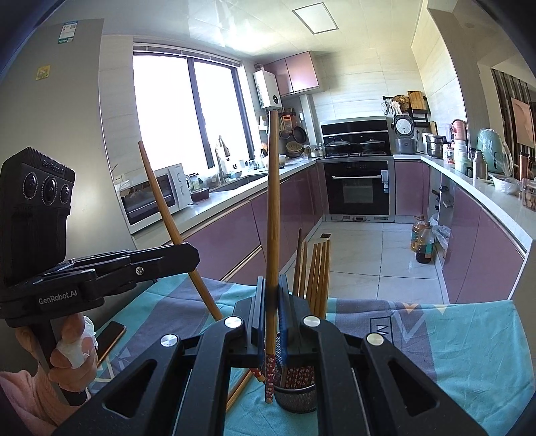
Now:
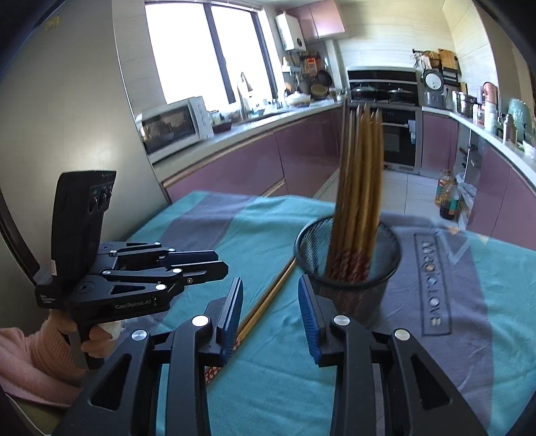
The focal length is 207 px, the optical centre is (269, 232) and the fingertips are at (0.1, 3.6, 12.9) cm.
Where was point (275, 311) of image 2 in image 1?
[249, 393]
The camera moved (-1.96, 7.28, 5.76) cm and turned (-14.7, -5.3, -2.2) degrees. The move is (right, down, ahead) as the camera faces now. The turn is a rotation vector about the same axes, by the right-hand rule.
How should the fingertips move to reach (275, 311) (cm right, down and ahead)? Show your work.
Same point in image 1: (249, 393)
Lens distortion: too large to triangulate
Depth ≈ 22.4 cm
Right of the camera ≈ 0.7 cm
Down from the camera ≈ 9.0 cm
Offset = (right, down, depth) − fingertips = (0.7, 9.0, 22.4) − (0.1, 3.6, 12.9) = (0.6, 5.4, 9.5) cm
Between the fingers? no
